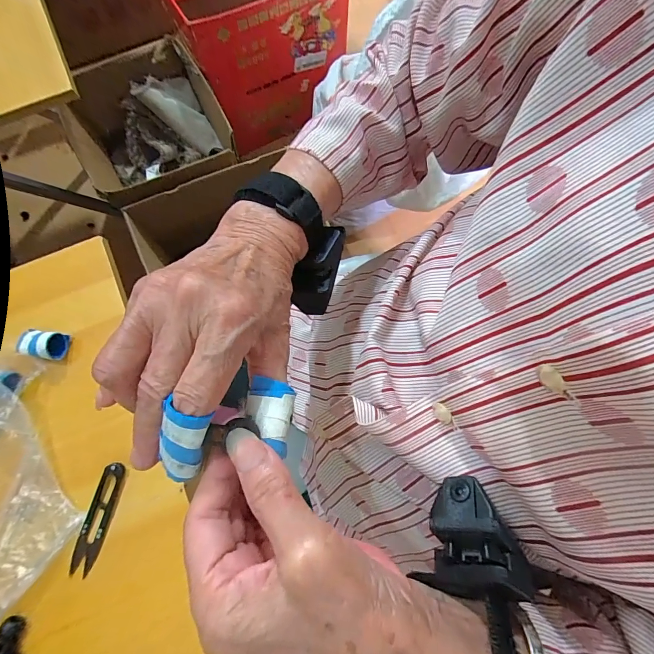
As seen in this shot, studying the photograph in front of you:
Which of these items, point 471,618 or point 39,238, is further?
point 39,238

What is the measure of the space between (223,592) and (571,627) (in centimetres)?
18.4

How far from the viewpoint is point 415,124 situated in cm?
26.7

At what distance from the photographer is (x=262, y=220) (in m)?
0.219

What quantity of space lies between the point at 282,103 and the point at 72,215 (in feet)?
2.050

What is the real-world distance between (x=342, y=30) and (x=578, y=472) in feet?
3.254

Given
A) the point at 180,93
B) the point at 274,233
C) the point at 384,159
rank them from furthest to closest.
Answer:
1. the point at 180,93
2. the point at 384,159
3. the point at 274,233

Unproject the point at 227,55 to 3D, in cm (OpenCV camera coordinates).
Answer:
(-20.5, -55.8, 74.1)

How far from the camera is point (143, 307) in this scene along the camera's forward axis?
162 millimetres

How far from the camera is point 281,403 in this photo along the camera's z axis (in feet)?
0.597

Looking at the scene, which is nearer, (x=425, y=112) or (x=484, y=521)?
(x=484, y=521)

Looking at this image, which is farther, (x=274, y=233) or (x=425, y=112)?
(x=425, y=112)

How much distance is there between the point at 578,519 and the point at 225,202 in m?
0.801

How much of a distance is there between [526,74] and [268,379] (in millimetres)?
211

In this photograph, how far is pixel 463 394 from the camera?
0.668 feet

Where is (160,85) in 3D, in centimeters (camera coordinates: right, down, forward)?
(-37.1, -53.9, 80.6)

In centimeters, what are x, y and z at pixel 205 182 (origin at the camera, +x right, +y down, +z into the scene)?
(-24.7, -29.3, 73.1)

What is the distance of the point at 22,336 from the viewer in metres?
0.370

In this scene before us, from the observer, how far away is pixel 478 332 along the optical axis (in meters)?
0.195

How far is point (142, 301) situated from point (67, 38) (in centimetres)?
130.6

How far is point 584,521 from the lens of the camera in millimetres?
160

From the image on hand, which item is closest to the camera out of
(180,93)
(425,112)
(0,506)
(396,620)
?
(396,620)

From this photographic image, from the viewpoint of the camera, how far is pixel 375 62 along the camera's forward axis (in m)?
0.265
